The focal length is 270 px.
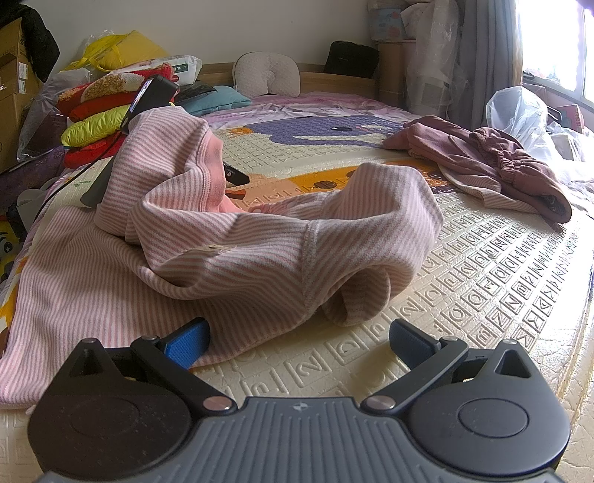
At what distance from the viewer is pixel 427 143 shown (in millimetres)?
420

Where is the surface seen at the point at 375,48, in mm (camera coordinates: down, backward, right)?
(-1481, -1512, 541)

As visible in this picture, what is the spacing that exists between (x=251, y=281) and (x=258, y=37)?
5.756 feet

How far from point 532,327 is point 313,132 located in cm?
55.6

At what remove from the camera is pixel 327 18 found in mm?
1342

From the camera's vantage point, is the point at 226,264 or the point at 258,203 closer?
the point at 226,264

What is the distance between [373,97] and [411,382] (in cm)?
206.4

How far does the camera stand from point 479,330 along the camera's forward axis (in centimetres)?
14.9

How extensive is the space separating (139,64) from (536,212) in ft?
4.274

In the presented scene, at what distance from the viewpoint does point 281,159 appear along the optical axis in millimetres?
422

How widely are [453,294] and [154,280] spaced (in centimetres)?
20.4

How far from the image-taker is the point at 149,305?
0.159m

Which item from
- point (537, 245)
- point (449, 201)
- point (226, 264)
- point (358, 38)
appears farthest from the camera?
point (358, 38)

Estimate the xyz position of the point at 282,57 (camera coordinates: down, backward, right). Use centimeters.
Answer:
(-107.1, -121.5, -9.3)

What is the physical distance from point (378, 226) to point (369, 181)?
0.045m

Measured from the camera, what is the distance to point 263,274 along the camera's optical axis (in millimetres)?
143

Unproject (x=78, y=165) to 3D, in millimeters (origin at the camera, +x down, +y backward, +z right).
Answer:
(-214, -472, -522)

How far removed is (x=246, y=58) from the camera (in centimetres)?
112.7

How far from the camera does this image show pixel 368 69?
1541mm

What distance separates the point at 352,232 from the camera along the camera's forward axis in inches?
5.50

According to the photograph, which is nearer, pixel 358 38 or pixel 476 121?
pixel 476 121

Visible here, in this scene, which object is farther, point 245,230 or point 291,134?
point 291,134

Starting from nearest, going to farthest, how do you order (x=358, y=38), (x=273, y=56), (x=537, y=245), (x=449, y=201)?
(x=537, y=245) → (x=449, y=201) → (x=273, y=56) → (x=358, y=38)
